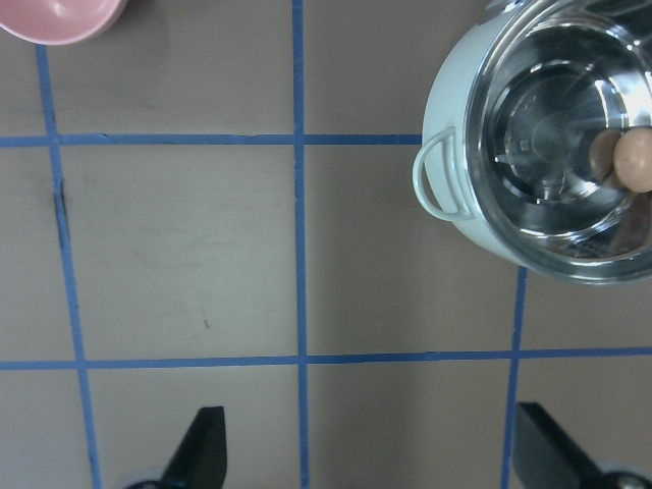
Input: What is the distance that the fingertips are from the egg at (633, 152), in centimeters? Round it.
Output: 40 centimeters
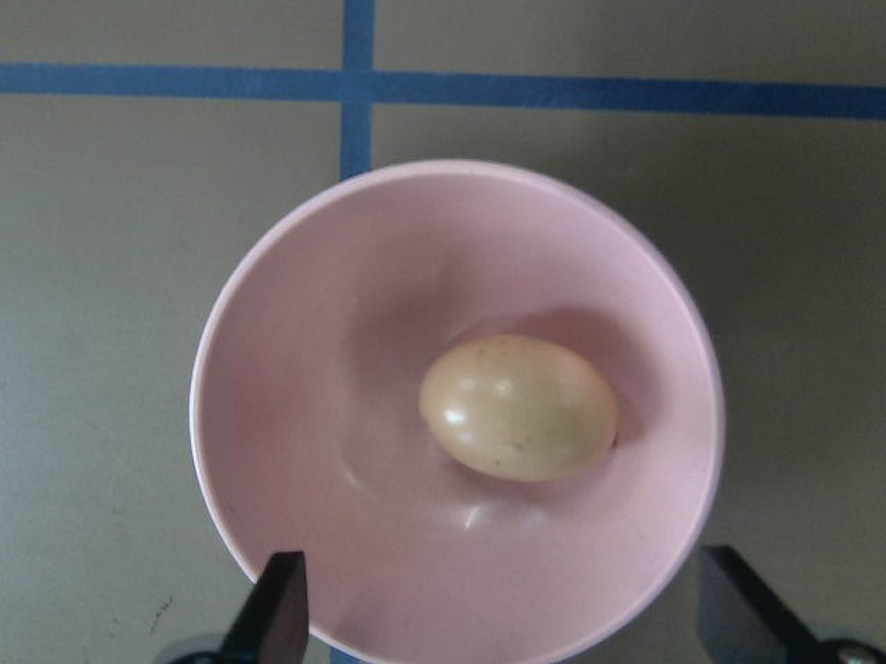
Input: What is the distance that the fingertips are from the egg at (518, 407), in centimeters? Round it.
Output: 4 centimeters
